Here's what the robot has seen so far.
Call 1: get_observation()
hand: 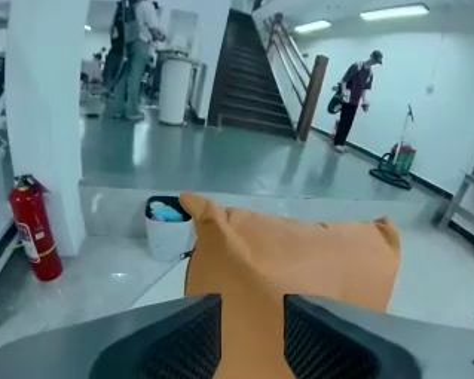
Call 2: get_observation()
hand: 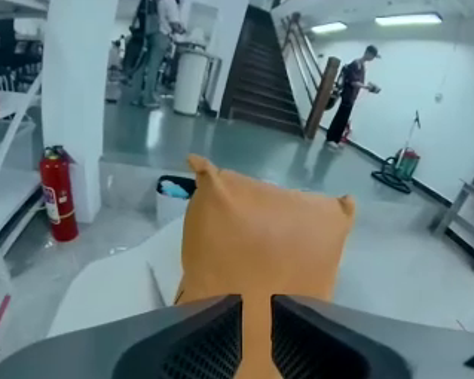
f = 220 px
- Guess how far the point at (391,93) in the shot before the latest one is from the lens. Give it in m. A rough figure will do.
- 2.9 m
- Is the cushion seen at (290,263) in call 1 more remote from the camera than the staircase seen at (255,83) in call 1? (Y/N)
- N
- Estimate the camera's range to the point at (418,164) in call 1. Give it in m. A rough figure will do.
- 2.6 m
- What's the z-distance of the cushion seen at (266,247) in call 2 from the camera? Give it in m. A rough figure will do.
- 0.4 m
